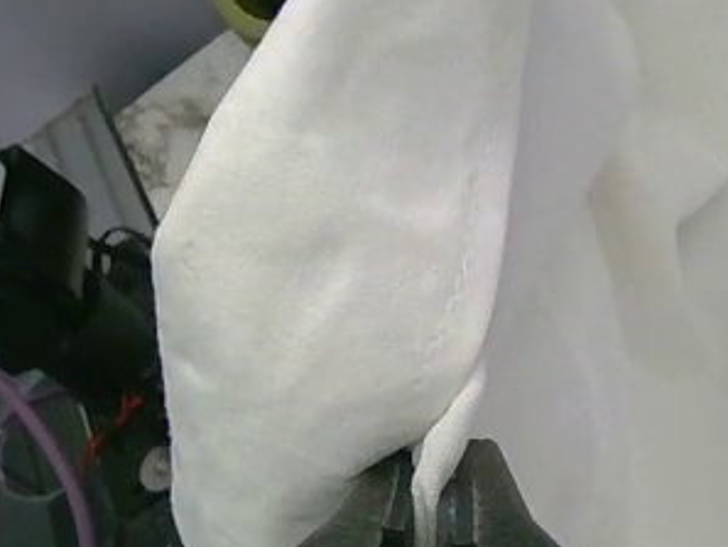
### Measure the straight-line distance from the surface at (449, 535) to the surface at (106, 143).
690 millimetres

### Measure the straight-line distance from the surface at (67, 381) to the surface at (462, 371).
466 millimetres

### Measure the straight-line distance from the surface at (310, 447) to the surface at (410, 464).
13 millimetres

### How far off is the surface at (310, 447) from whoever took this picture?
122 millimetres

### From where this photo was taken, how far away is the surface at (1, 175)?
491 millimetres

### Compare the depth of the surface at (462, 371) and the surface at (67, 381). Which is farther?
the surface at (67, 381)

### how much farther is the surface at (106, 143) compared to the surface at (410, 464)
627 millimetres

